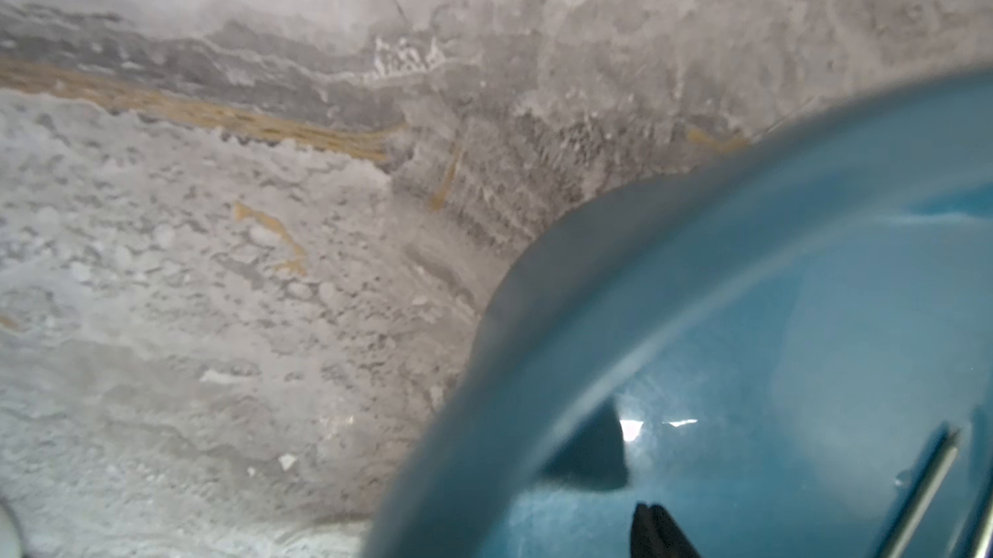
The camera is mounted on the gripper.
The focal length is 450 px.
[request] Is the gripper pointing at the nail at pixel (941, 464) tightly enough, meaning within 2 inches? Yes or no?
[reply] No
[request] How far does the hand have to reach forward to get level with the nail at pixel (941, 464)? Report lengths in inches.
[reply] About 0.5 inches
